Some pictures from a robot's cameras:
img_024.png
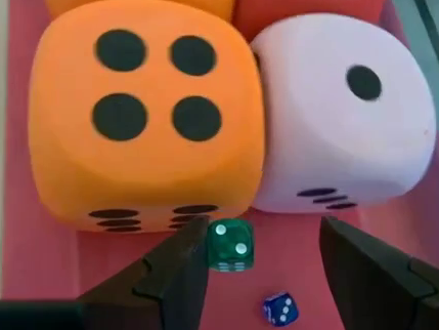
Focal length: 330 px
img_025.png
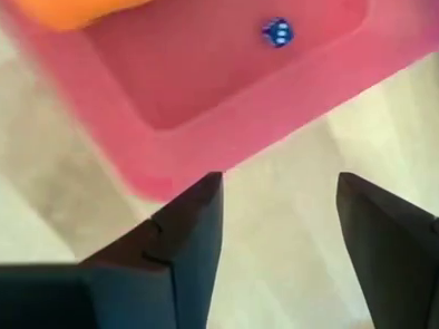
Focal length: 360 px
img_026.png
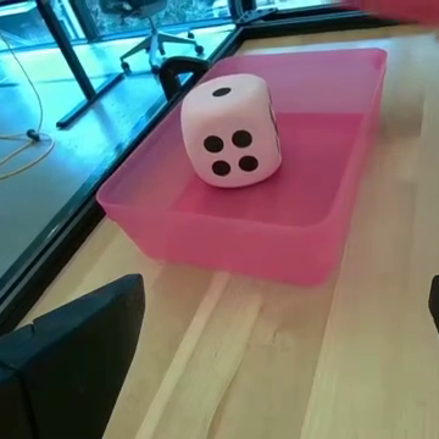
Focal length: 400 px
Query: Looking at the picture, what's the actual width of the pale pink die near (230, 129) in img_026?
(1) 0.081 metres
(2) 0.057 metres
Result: 1
